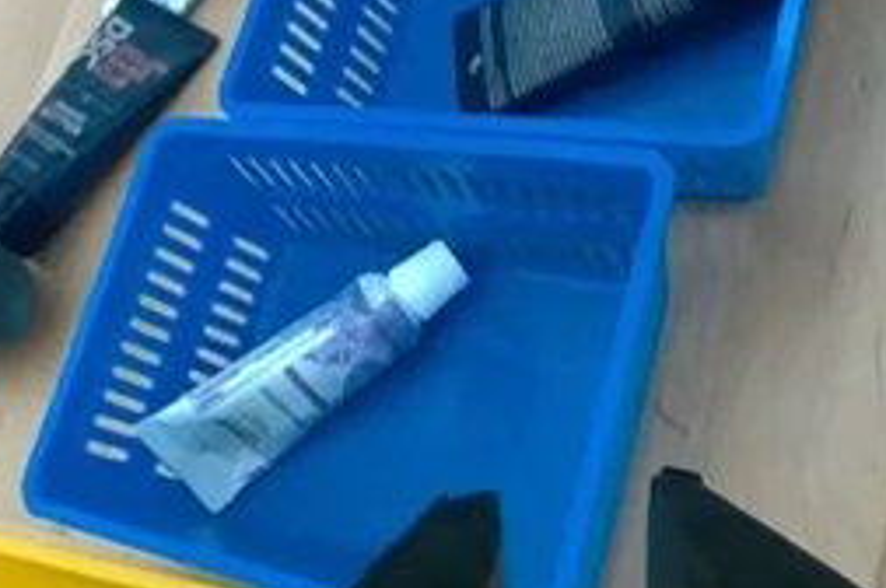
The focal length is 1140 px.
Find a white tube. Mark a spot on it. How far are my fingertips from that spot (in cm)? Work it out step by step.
Where the fingertips would meet: pixel (562, 517), depth: about 11.0 cm
White tube: pixel (218, 435), depth: about 31.4 cm
Ahead = object depth - fingertip depth = 31.4 - 11.0 = 20.4 cm
Right of the fingertips: about -7.6 cm
Down from the fingertips: about 1.3 cm
Straight-line distance = sqrt(ahead^2 + right^2 + down^2) = sqrt(20.4^2 + (-7.6)^2 + 1.3^2) = 21.8 cm
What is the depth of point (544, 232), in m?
0.292
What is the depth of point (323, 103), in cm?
33.9
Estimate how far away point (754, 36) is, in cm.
30.7
